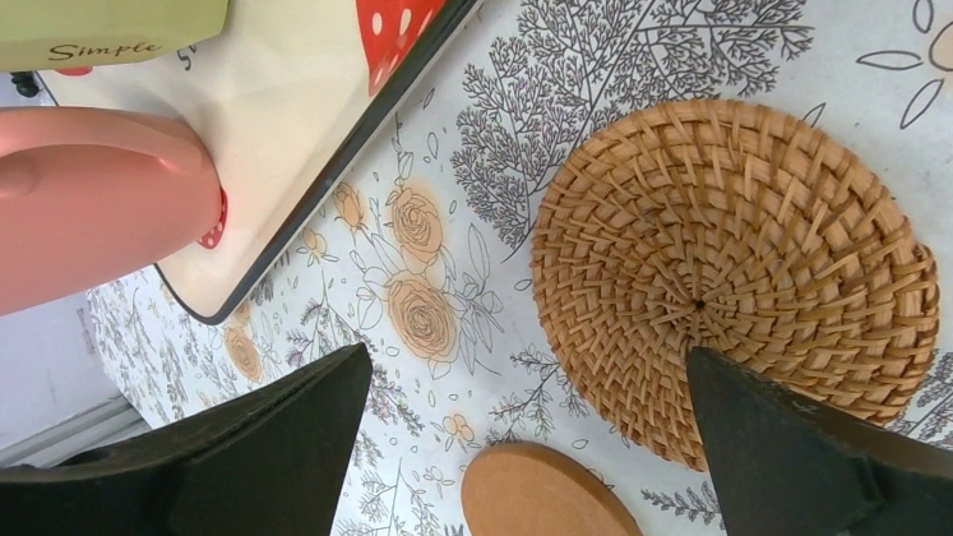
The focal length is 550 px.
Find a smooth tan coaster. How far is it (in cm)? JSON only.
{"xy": [554, 520], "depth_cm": 21.6}
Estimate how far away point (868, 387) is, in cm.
12.8
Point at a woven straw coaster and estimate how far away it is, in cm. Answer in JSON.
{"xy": [732, 272], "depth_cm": 13.7}
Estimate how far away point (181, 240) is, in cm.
27.1
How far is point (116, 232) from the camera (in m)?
0.236
